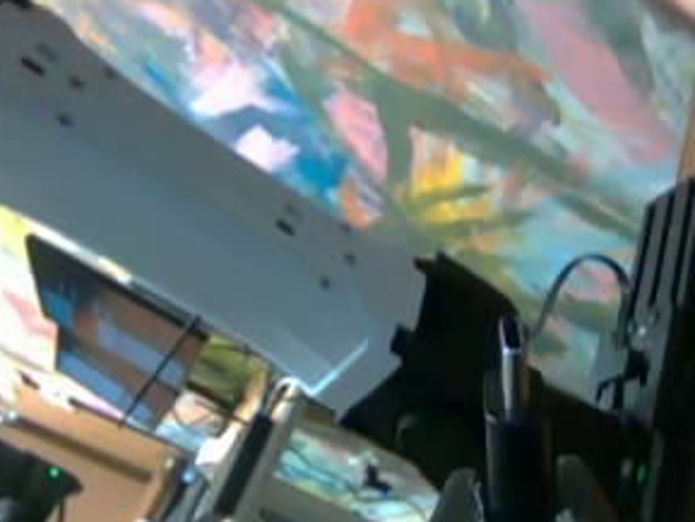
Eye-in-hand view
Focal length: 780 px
Estimate the camera's range to the point at <388, 10>. I need it in centimetres. 97.9cm
Let me know the depth of the point at <518, 270>. I need it in centimetres. 135.4cm
Estimate the real-world distance between the point at <436, 446> and the point at <518, 270>. I need it in centimetres. 106.4cm
distance from camera to the point at <489, 244> (centimetres)? 132.9cm
Is the point at <652, 220> less than 100cm from the camera? Yes or no? Yes
Quick one: depth of the point at <585, 25> (centimetres)? 85.8cm
Find the depth of the point at <436, 446>. I need it in centimetres. 32.6cm
